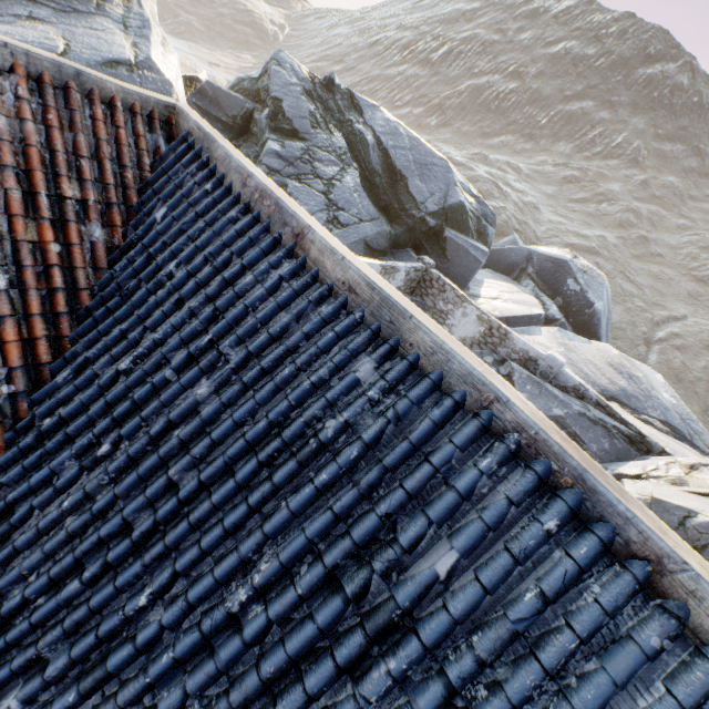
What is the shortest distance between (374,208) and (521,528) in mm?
16671

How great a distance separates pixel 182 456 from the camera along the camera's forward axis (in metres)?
2.52

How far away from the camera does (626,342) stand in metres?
30.8

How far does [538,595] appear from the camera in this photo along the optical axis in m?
1.66

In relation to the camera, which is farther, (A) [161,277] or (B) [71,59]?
(B) [71,59]

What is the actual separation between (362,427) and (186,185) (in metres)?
3.20

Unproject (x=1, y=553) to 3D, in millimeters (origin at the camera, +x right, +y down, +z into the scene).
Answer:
(-2525, 1423, 2537)

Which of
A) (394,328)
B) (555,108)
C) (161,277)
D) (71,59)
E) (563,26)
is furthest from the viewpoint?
(563,26)

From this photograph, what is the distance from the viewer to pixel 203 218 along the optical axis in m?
3.45

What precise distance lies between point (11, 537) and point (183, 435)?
152cm

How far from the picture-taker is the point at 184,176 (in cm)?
367

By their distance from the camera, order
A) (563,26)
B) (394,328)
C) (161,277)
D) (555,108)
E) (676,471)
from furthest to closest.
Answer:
(563,26) > (555,108) > (676,471) > (161,277) > (394,328)

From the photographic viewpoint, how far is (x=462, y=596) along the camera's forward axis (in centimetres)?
173

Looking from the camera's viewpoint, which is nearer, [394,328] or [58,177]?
[394,328]

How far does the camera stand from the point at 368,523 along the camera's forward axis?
6.47 feet

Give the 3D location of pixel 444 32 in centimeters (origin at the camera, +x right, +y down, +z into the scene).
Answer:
(1990, -7092, 7812)

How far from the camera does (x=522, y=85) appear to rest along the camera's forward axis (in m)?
69.7

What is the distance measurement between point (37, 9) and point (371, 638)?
19.7 m

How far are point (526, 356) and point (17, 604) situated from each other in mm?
14104

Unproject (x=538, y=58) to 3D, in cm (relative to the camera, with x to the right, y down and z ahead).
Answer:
(3720, -5977, 7150)

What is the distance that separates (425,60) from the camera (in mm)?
75000

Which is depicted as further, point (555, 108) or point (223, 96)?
point (555, 108)

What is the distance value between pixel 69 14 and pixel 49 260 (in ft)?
53.2
